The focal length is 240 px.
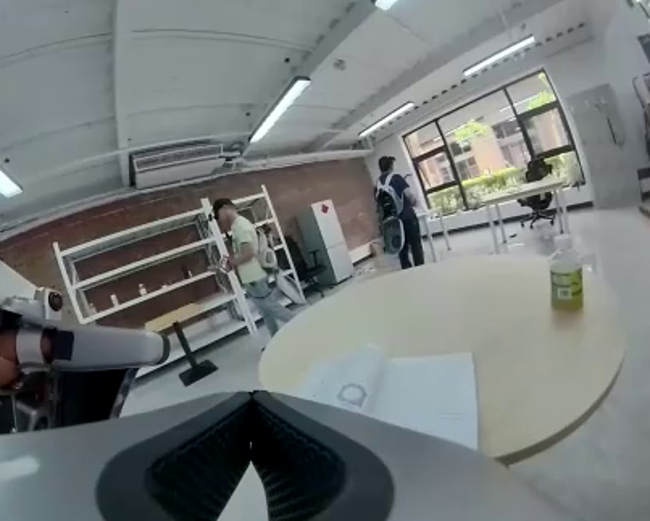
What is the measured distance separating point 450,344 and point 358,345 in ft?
0.717

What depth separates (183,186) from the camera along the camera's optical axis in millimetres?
3339

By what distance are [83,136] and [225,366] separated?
2.953 metres

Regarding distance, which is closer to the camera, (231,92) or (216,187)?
(231,92)

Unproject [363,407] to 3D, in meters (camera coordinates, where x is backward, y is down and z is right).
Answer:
(-0.356, 0.227, 0.070)

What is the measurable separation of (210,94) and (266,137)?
1.715m

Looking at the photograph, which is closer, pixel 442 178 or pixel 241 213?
pixel 241 213

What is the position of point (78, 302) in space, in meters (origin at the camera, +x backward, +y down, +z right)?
(-2.124, 0.531, -3.193)

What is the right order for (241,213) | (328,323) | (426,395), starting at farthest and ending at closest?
(241,213), (328,323), (426,395)

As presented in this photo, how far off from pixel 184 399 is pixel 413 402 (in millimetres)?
2248

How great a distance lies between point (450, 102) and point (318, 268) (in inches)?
173.04

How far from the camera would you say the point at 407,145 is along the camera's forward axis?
18.652 ft

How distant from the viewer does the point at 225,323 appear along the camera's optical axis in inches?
136.98

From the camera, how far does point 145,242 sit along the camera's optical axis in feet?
9.394

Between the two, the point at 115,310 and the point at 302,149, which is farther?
the point at 302,149

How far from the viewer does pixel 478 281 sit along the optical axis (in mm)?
758

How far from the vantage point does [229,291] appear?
3.459m

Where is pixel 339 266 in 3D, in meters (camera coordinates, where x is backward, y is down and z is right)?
(-4.337, 0.111, 0.258)

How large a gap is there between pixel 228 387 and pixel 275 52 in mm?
3285

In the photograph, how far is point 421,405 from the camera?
347 mm

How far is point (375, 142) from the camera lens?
5975 millimetres

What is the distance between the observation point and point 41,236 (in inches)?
73.99

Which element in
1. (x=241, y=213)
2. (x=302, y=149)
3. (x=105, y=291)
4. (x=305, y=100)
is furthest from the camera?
(x=302, y=149)
